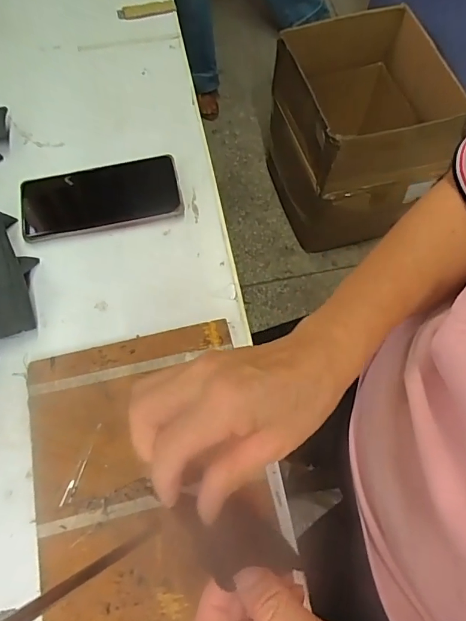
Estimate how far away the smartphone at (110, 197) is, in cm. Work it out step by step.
Edge pixels: (21, 213), (178, 184)
Physical size parallel to the image plane ≈ 16.5 cm
Apparent size = √((178 - 21)² + (213 - 184)²) = 160 px
Focal length ≈ 420 px
Distance from the camera = focal length × physical size / apparent size = 420 × 16.5 / 160 = 43.3 cm
